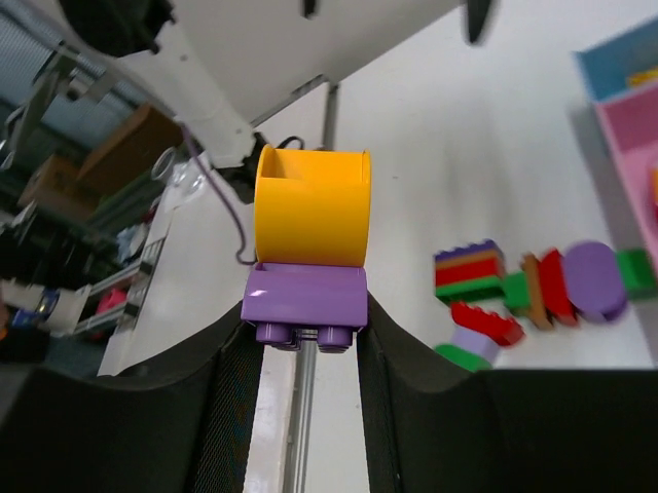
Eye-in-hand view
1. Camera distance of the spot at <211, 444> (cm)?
Maybe 7.5 cm.
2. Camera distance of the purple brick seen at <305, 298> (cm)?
Maybe 10.3 cm.
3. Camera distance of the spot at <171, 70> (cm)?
Maybe 44.2 cm.
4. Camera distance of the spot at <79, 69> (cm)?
Maybe 89.0 cm.
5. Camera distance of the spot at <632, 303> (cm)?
Maybe 32.1 cm.
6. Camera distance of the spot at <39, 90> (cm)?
Maybe 81.2 cm.
